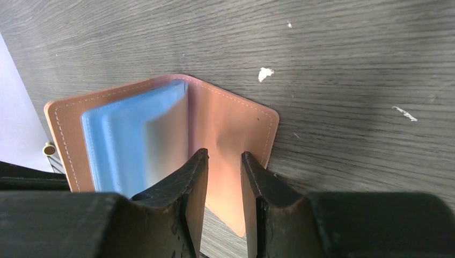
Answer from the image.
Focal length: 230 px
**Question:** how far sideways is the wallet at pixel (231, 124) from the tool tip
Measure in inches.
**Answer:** Right: 0.2in.

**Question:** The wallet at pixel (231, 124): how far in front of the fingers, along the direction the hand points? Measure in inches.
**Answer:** About 0.7in.

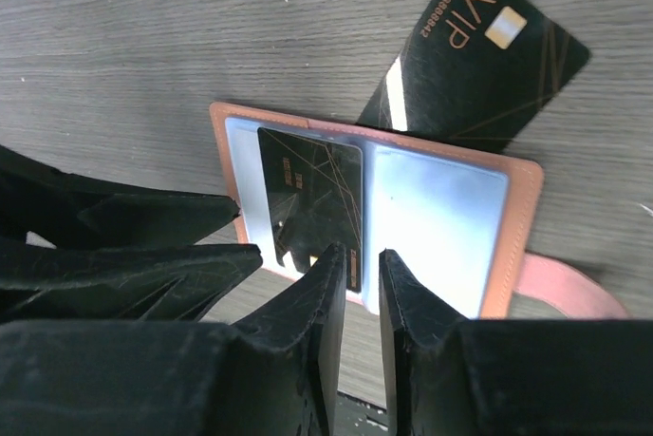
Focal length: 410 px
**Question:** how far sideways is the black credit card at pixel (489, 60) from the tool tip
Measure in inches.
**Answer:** Right: 1.8in.

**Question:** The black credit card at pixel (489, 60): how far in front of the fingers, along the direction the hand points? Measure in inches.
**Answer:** About 1.9in.

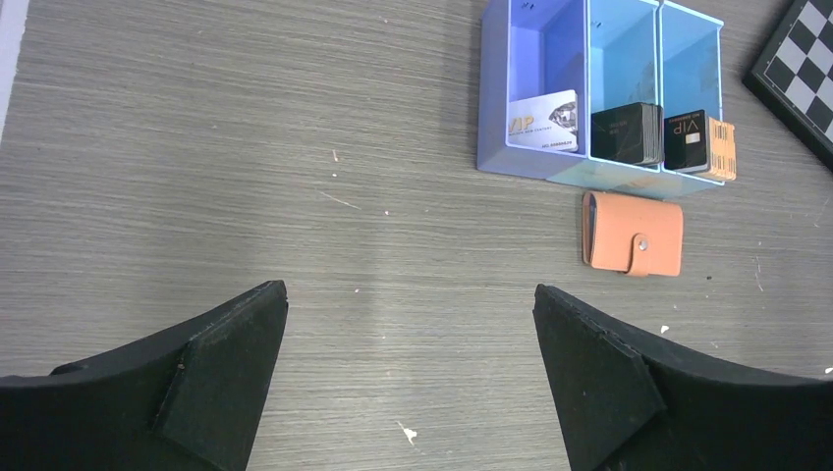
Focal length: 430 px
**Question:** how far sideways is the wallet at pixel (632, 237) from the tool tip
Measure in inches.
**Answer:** Right: 8.5in.

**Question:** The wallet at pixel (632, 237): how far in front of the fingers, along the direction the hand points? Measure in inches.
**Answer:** About 7.2in.

